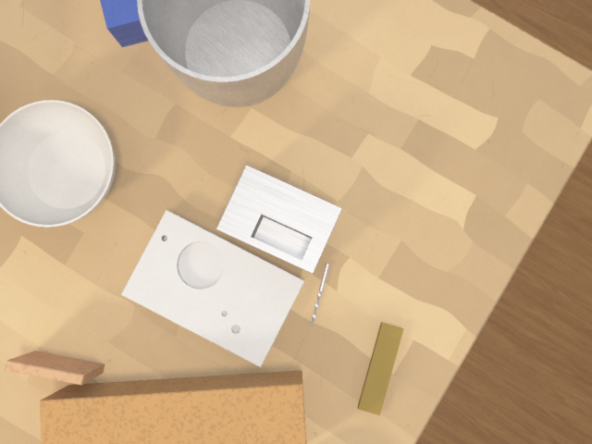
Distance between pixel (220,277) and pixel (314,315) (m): 0.080 m
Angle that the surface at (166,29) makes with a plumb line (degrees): 7°
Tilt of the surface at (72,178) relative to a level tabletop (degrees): 0°
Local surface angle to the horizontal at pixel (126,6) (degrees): 0°
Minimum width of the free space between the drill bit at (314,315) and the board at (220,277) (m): 0.013 m
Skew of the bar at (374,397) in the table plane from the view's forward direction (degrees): 16°
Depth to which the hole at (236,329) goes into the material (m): 0.005 m
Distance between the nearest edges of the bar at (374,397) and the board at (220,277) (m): 0.069 m
